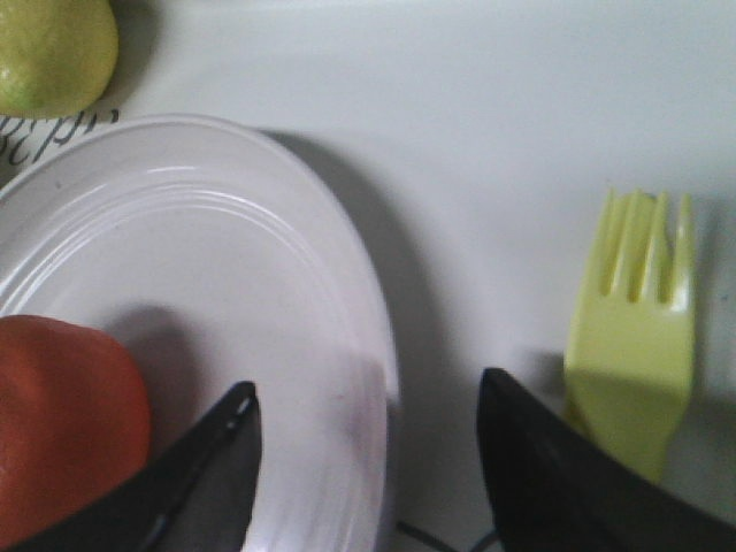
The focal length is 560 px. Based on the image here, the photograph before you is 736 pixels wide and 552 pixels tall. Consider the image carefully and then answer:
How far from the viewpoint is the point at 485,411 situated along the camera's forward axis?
110 mm

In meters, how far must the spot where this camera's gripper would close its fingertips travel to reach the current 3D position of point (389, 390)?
0.02

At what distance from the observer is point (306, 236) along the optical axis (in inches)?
6.39

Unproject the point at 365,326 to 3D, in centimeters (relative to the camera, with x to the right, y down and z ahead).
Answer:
(-0.2, 1.6, 14.4)

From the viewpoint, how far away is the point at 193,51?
8.31 inches

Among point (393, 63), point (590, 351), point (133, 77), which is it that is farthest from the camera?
point (133, 77)

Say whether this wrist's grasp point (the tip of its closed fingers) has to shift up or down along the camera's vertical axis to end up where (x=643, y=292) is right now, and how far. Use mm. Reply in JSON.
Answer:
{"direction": "up", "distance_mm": 26}

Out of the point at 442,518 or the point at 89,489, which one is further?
the point at 89,489

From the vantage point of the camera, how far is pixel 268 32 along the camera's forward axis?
0.20 meters

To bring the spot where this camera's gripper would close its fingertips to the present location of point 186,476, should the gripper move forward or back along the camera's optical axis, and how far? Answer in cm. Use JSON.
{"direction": "back", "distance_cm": 3.9}

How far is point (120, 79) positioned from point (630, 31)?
0.18 m

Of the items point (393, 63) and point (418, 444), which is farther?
point (393, 63)

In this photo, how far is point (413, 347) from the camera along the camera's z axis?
13.8 cm

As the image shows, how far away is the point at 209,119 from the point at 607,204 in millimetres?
130

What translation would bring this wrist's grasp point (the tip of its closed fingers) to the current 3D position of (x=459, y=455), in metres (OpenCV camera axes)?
(0.019, 0.011, 0.008)

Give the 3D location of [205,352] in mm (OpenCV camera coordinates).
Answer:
(-49, 26, 165)

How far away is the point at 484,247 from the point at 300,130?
0.241 feet

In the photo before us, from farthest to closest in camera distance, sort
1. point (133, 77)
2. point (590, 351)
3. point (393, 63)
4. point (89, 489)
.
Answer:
point (133, 77)
point (393, 63)
point (89, 489)
point (590, 351)

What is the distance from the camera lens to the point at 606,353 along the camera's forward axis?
11.1 cm

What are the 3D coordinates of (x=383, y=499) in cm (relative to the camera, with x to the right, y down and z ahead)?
(0.3, 5.3, 12.7)

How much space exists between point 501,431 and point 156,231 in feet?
0.45

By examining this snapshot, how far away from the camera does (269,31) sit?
19.8 centimetres

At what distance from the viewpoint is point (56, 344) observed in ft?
0.50

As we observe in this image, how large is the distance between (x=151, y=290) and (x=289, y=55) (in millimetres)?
90

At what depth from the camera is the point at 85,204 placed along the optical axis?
20.8 centimetres

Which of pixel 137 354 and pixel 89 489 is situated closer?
pixel 89 489

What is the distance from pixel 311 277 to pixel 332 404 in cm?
3.6
